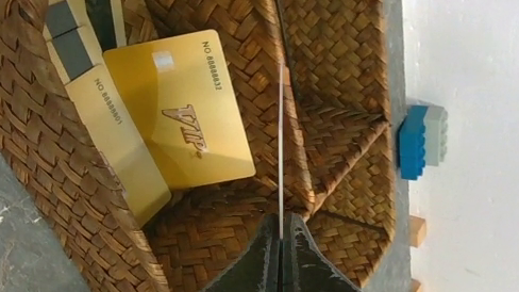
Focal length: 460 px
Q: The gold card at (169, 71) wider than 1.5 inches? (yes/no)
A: Yes.
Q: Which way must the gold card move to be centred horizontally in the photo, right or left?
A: Right.
